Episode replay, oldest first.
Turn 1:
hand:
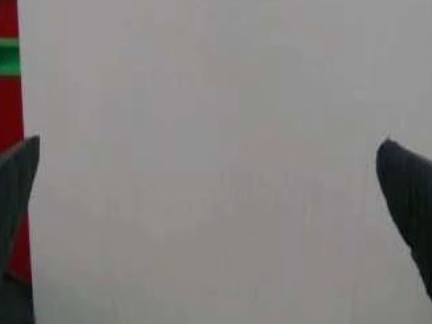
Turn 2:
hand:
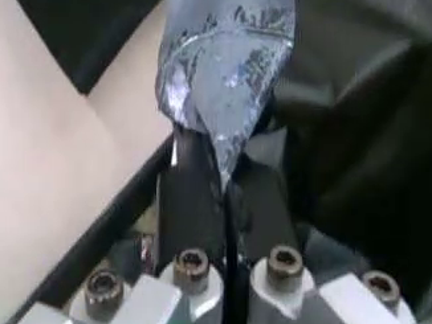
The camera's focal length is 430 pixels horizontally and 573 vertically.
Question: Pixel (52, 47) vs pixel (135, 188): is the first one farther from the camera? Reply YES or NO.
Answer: NO

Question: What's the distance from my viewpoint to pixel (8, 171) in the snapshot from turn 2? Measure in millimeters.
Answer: 417 mm

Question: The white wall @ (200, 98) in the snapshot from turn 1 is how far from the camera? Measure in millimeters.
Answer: 405 mm

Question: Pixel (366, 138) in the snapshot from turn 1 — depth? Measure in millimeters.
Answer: 399 mm

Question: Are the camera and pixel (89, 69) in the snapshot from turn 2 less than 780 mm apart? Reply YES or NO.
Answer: YES

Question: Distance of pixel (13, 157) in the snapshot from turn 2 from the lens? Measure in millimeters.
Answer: 414 mm

